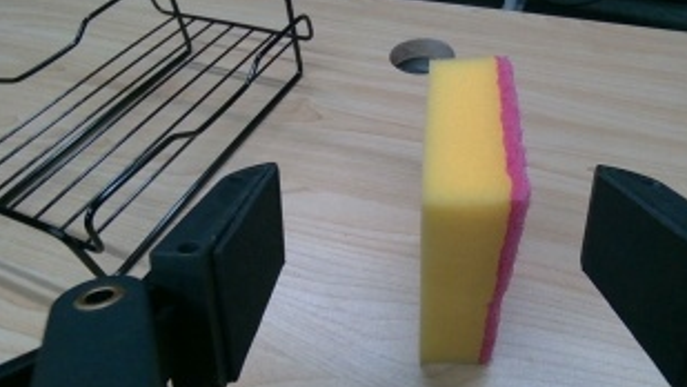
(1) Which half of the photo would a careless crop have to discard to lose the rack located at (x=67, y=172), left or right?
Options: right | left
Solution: left
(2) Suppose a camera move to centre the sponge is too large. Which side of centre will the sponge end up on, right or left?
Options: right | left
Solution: left
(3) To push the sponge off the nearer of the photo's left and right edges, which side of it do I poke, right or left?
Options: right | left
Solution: left
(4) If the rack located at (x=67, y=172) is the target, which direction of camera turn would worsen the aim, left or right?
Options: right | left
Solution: right
